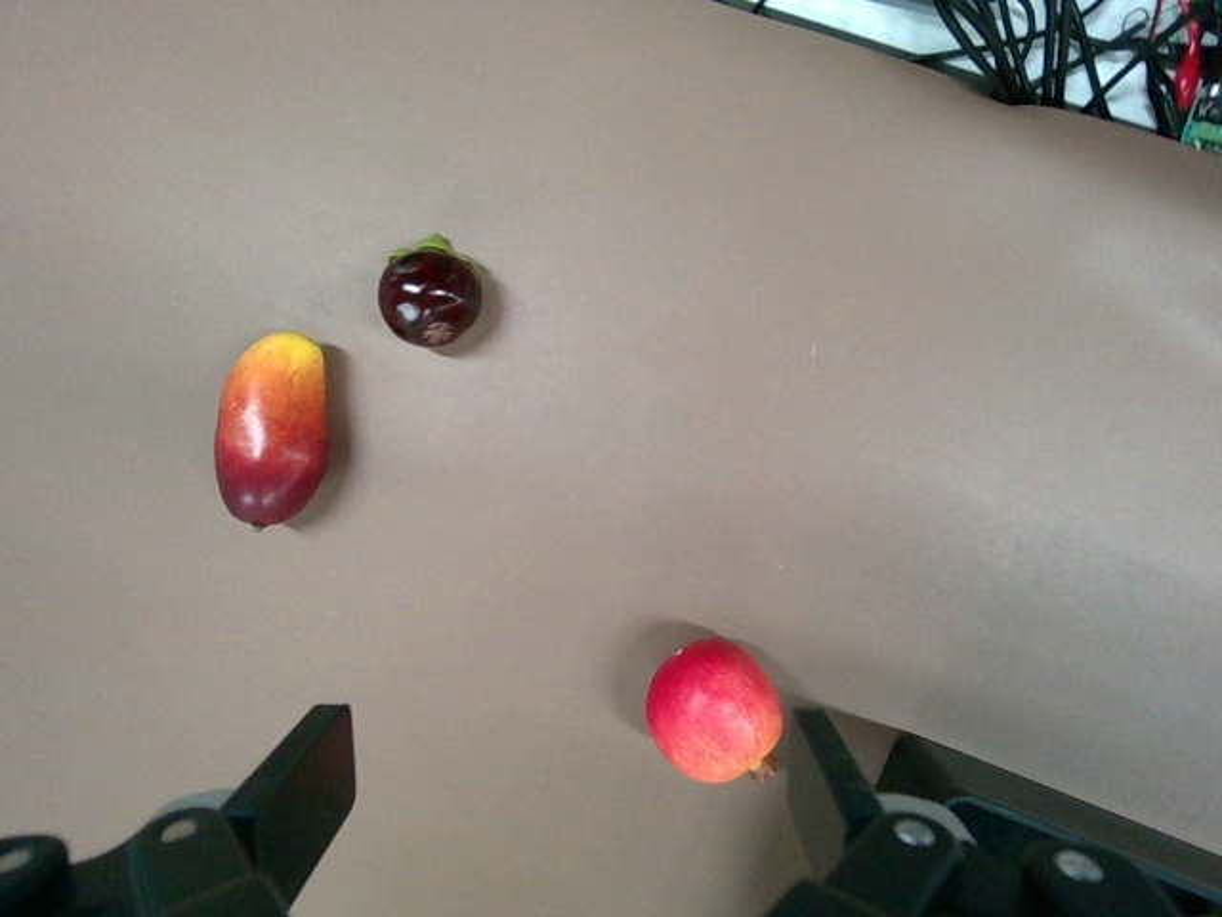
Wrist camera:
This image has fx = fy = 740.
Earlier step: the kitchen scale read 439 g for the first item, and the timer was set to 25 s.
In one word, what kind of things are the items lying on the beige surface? Fruit
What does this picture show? It shows a robot gripper's view of three fruit-like items on a beige surface, with some cables and electronics in the far corner.
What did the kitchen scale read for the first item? The kitchen scale read 439 g.
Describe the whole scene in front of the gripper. Three pieces of fruit, or models of fruit, lie spread out on a plain beige surface: a red and yellow mango, a shiny dark purple round fruit with a green top, and a pinkish-red pomegranate. The black gripper fingers reach in from the bottom edge. A bundle of black cables, a red clip and part of a green circuit board show in the top right corner.
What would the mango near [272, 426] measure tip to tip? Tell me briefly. 12 centimetres or so.
